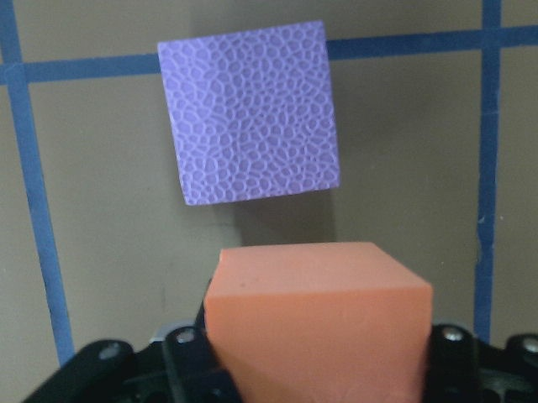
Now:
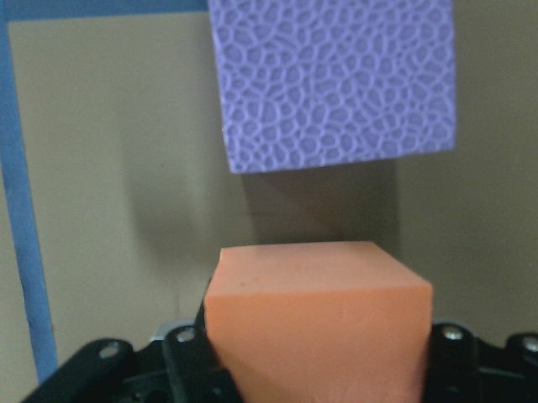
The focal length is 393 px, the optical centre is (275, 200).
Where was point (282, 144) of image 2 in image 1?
[219, 186]
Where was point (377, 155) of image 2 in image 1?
[286, 192]
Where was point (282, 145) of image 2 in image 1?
[220, 187]
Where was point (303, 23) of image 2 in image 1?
[230, 105]
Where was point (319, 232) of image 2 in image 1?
[272, 237]
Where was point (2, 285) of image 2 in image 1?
[29, 282]
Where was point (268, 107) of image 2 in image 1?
[209, 161]
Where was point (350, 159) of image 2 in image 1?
[267, 195]
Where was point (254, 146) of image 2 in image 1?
[201, 187]
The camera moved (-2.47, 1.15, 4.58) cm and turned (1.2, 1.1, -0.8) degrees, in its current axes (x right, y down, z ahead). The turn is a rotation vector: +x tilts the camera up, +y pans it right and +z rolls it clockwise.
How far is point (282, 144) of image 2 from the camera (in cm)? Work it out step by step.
Same point in image 1: (219, 186)
Lens distortion: small
Without the rotation = (219, 186) rotated by (-1.2, -1.1, 0.8) degrees = (211, 193)
Parallax in x = 211 - 282 = -71 px
Pixels from centre = 211 - 275 = -64 px
Depth = (focal length · move right - pixels from centre · move ahead) / parallax = (393 · (-2.47) - (-64) · 4.58) / (-71) = (-970.71 - (-293.12)) / (-71) = -677.59 / (-71) = 9.5 cm
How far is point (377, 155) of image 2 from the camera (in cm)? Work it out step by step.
Same point in image 1: (286, 192)
Lens distortion: small
Without the rotation = (286, 192) rotated by (-1.2, -1.1, 0.8) degrees = (279, 200)
Parallax in x = 279 - 377 = -98 px
Pixels from centre = 279 - 275 = 4 px
Depth = (focal length · move right - pixels from centre · move ahead) / parallax = (393 · (-2.47) - 4 · 4.58) / (-98) = (-970.71 - 18.32) / (-98) = -989.03 / (-98) = 10.1 cm
